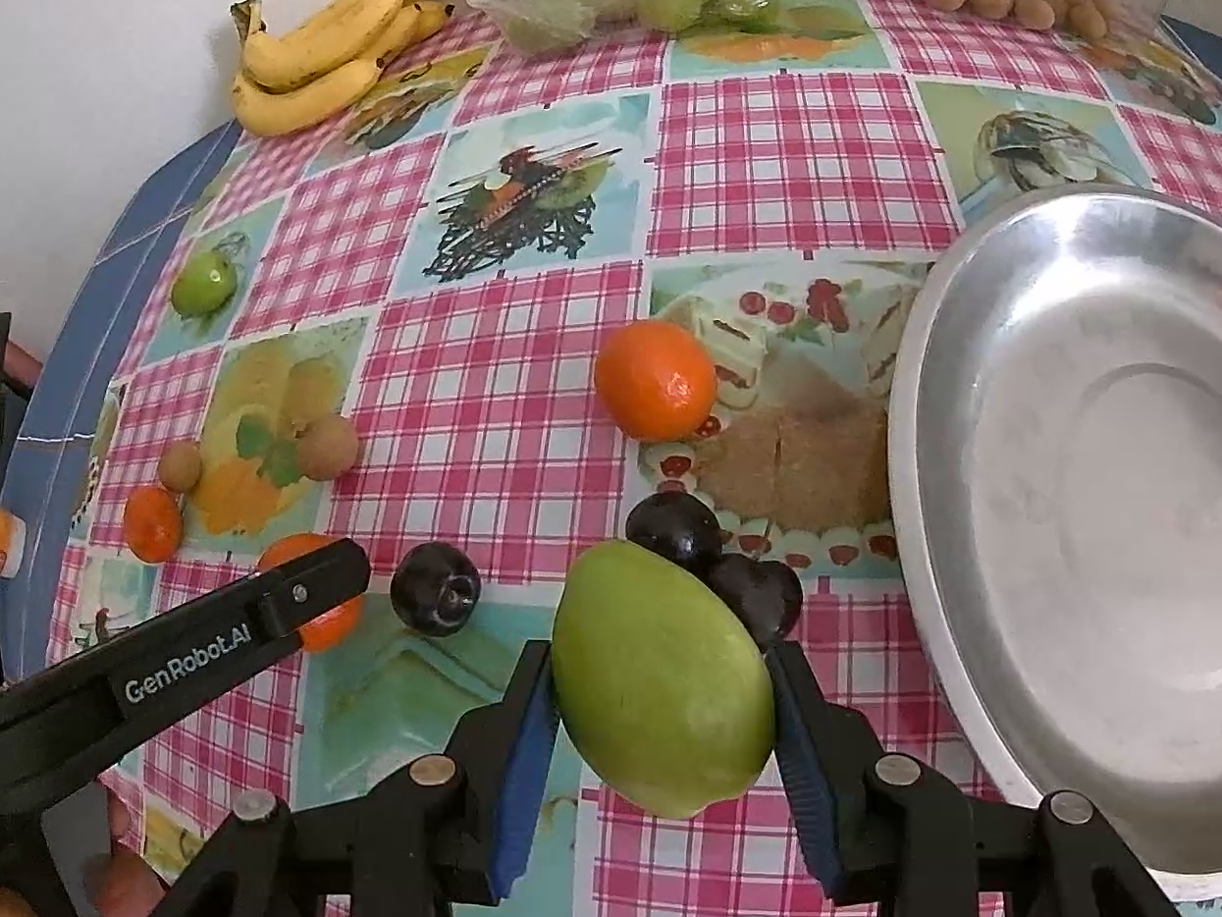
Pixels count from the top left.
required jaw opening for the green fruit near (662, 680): 3.7 cm
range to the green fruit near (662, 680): 9.6 cm
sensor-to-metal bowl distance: 14.6 cm
